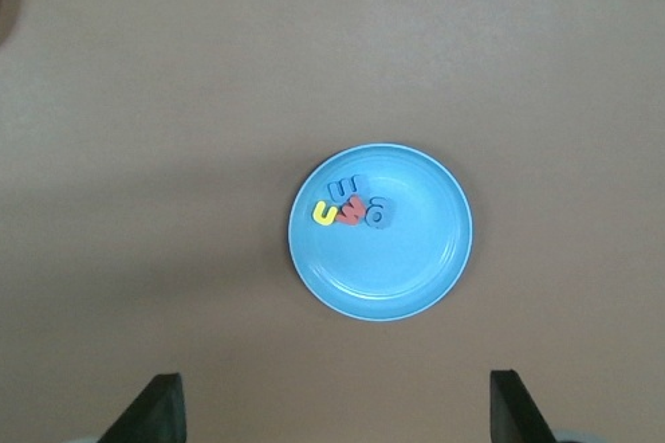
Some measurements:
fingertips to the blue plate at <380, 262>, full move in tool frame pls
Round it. 1in right, 3in down, 16in forward
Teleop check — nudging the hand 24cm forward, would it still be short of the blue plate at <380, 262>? yes
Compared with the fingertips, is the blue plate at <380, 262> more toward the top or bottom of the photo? top
